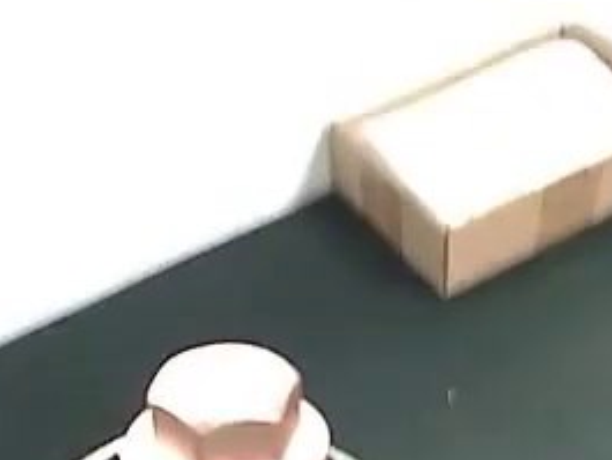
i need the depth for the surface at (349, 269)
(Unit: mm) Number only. 667
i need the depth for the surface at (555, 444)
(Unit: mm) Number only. 560
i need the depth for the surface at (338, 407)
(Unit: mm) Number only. 579
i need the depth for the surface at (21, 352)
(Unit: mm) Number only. 633
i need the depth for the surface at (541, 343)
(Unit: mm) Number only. 617
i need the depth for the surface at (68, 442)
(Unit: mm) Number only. 580
